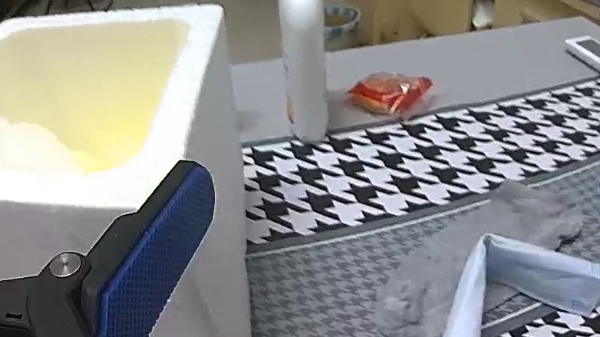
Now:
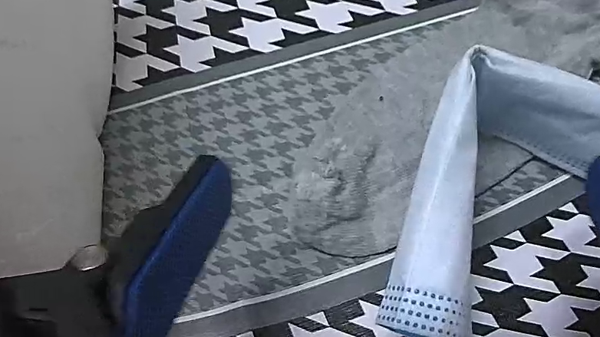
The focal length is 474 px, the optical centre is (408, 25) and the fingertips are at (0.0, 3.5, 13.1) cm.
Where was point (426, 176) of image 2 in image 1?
[459, 296]
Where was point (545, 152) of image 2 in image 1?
[526, 290]
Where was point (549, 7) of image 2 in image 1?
[536, 203]
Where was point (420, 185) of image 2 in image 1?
[455, 302]
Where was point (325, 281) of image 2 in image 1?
out of view
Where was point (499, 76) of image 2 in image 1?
[499, 249]
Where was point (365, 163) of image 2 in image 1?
[422, 293]
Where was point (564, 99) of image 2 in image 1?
[539, 261]
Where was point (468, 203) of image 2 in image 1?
[480, 314]
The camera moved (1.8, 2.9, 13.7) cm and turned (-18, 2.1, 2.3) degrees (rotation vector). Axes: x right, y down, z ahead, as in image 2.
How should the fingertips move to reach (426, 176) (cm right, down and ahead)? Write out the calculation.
In image 1: (459, 296)
Lens distortion: too large to triangulate
Depth ≈ 12.4 cm
Right of the camera ≈ 0.5 cm
Down from the camera ≈ 4.1 cm
Offset = (right, down, depth) - fingertips = (0.5, 4.1, 12.4) - (0.0, 3.5, 13.1) = (0.5, 0.6, -0.7) cm
If I closed now, would that point be between the fingertips? yes
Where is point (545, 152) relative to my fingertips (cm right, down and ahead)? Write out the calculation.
In image 1: (526, 290)
Lens distortion: too large to triangulate
Depth ≈ 17.2 cm
Right of the camera ≈ 5.2 cm
Down from the camera ≈ 4.9 cm
Offset = (right, down, depth) - fingertips = (5.2, 4.9, 17.2) - (0.0, 3.5, 13.1) = (5.2, 1.4, 4.1) cm
If I closed now, would that point be between the fingertips? no
